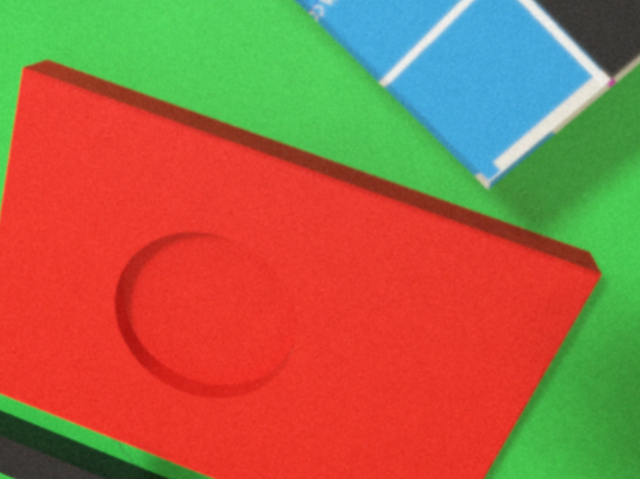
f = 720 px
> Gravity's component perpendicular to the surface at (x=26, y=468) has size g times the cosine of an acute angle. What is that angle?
About 0°
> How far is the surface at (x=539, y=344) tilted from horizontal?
About 0°
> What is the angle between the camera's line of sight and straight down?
About 24°
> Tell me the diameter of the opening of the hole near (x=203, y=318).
About 3 centimetres
